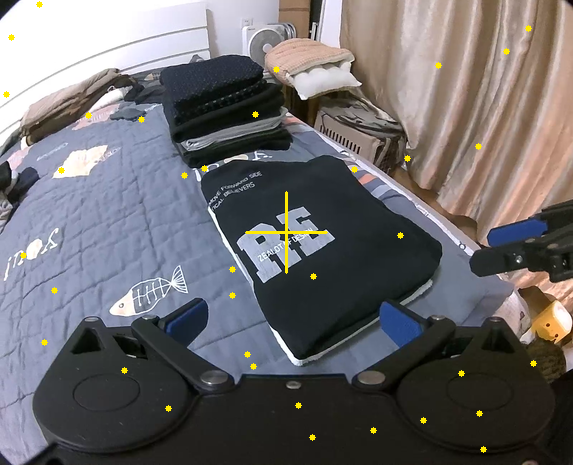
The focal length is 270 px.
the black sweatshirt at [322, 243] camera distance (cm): 34.4
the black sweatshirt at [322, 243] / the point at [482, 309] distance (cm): 29.8
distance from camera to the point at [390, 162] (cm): 121.6
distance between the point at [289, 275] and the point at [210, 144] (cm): 41.0
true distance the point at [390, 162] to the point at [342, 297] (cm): 108.6
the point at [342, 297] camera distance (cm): 31.0
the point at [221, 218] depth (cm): 37.2
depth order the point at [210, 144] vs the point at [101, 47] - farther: point at [101, 47]
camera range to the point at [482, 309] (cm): 35.1
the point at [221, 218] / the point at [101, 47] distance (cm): 162.8
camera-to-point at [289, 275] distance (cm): 32.3
